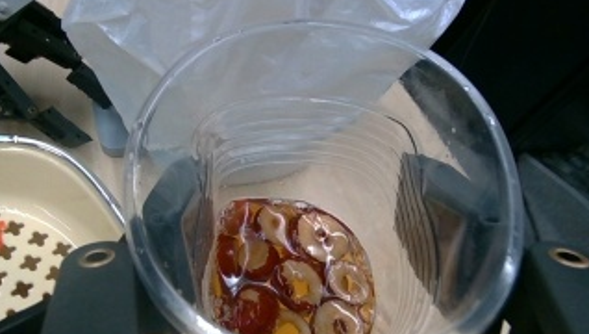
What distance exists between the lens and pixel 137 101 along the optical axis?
265 mm

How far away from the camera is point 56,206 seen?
0.559 feet

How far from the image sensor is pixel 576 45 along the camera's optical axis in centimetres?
132.7

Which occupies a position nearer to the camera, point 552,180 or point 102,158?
point 102,158

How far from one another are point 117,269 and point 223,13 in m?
0.167

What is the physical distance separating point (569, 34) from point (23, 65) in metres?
1.523

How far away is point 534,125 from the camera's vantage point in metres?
1.559

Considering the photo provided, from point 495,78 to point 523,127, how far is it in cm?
21.6

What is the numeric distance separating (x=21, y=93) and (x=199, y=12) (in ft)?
0.520

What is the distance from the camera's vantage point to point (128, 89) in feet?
0.850

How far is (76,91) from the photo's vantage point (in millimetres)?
354

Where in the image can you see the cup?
(323, 205)

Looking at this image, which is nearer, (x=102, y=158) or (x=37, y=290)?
(x=37, y=290)

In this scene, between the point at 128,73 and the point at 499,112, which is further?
the point at 499,112

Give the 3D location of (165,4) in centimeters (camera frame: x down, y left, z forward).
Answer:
(-8.6, 6.9, 20.8)

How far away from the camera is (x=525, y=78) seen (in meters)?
1.482

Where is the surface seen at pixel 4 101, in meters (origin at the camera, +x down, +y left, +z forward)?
(-0.046, 0.203, 0.267)

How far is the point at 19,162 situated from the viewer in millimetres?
161
